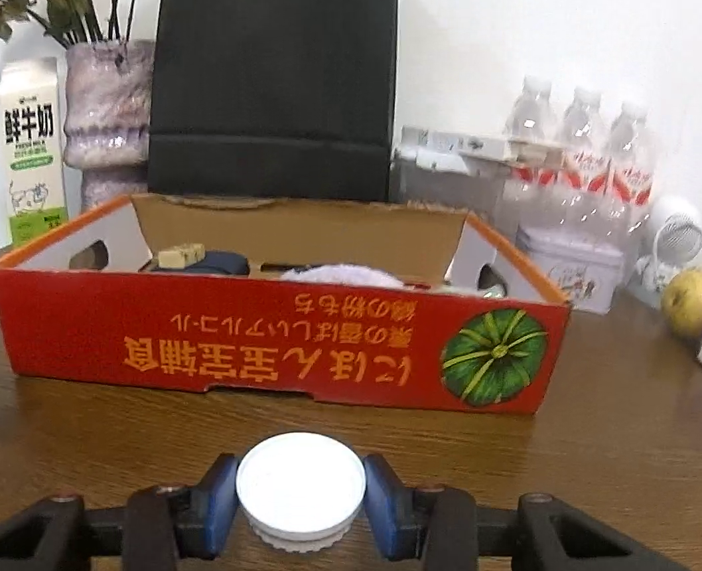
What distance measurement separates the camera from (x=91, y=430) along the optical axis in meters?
0.215

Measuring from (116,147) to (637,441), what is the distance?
1.773 ft

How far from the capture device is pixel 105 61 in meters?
0.445

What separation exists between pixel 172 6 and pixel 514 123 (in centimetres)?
39.2

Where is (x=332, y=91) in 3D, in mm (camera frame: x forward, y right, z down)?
(447, -15, -186)

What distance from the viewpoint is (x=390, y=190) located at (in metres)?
0.481

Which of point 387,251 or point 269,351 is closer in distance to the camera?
point 269,351

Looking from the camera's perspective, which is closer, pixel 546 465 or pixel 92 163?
pixel 546 465

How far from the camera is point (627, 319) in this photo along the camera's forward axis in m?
0.443

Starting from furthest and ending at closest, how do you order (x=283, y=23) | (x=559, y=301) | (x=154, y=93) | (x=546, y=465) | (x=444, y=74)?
(x=444, y=74) → (x=154, y=93) → (x=283, y=23) → (x=559, y=301) → (x=546, y=465)

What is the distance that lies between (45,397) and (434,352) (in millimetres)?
217

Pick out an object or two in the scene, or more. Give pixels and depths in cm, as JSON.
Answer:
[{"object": "red cardboard box", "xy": [273, 349], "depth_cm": 24.6}, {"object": "tin", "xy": [569, 276], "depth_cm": 44.3}, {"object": "apple", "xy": [692, 299], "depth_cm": 39.0}, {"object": "white bottle cap", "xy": [297, 489], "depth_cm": 12.3}]

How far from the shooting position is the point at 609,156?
19.54 inches

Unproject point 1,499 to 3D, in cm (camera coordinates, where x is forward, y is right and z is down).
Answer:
(15.9, -15.1, 8.9)

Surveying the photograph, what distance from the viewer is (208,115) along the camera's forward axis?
1.546 feet

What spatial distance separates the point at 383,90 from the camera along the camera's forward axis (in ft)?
1.430

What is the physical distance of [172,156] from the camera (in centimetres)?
48.6

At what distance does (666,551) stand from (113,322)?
0.299 metres
